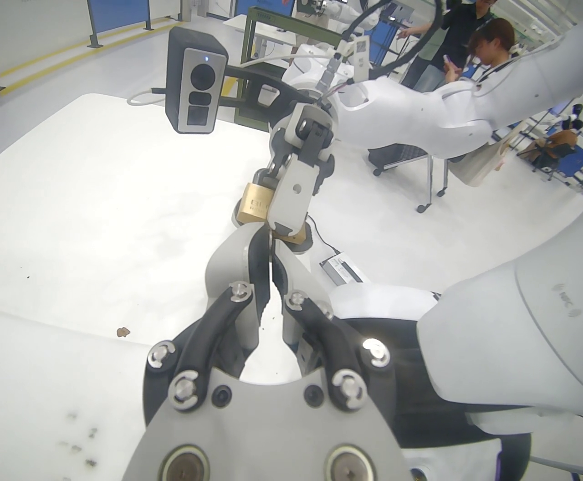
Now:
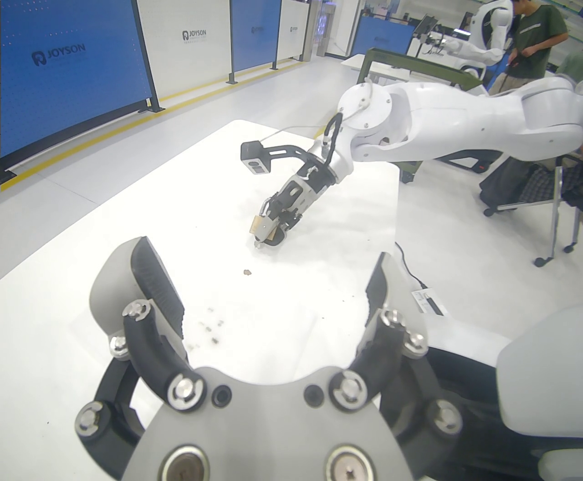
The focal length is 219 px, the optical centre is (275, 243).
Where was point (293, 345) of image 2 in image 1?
hidden
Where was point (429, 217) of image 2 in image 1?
[332, 184]
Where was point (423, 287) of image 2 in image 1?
[337, 252]
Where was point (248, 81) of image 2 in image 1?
[117, 44]
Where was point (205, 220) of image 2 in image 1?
[41, 260]
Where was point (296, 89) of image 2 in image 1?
hidden
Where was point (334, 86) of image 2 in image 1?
hidden
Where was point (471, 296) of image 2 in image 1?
[375, 250]
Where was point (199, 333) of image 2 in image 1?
[64, 456]
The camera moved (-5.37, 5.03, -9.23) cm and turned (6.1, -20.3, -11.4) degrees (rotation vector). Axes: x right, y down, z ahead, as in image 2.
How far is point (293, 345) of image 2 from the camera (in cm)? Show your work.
Match in image 1: hidden, so can't triangulate
Estimated depth ≈ 30.3 cm
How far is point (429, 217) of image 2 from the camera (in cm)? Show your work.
Match in image 1: (332, 184)
Lens distortion: small
Corrected for the turn = (332, 184) rotated by (-6.1, 20.3, 11.4) degrees = (436, 223)
Disparity in x = 436 - 429 = 7 px, too small to triangulate
Estimated depth ≈ 153.1 cm
